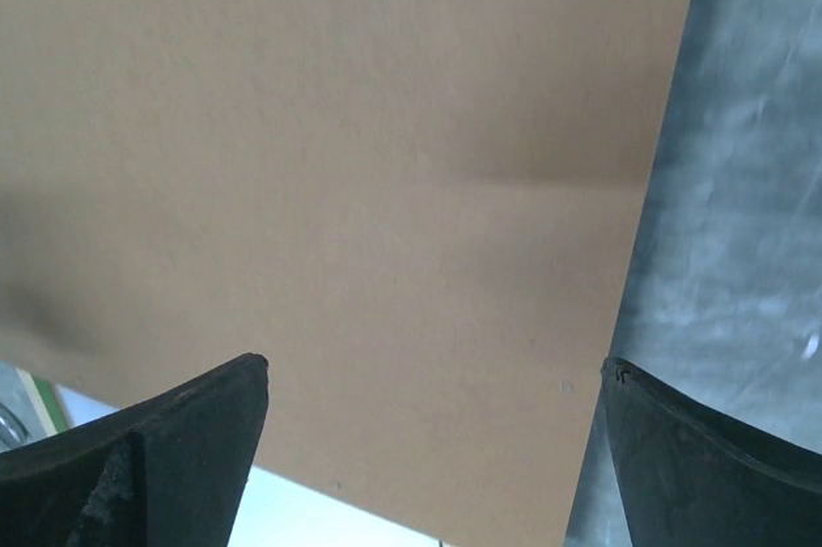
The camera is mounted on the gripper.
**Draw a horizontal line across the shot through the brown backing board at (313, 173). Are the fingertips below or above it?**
In the shot, the fingertips are below the brown backing board at (313, 173).

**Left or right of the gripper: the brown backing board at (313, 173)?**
Left for the brown backing board at (313, 173).

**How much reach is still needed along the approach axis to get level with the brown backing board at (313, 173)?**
I'd say 9.5 cm.

